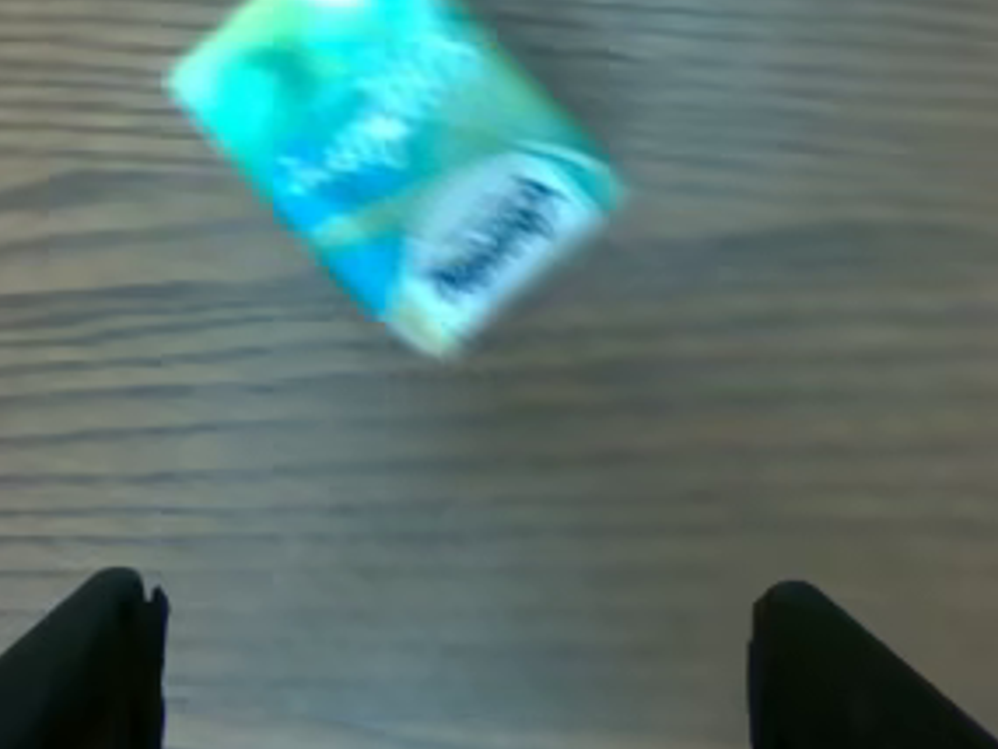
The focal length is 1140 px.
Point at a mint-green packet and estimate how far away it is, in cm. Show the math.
Position in the image: (400, 138)
Endpoints: (294, 225), (493, 44)
Size in the image = sqrt((493 - 294)^2 + (225 - 44)^2) = 269 px
Real size ≈ 4.8 cm
Distance from the camera = focal length * real size / size in the image = 1140 * 4.8 / 269 = 20.3 cm
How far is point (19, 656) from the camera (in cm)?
7.6
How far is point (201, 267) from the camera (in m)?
0.24
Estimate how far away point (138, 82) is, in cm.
23.6
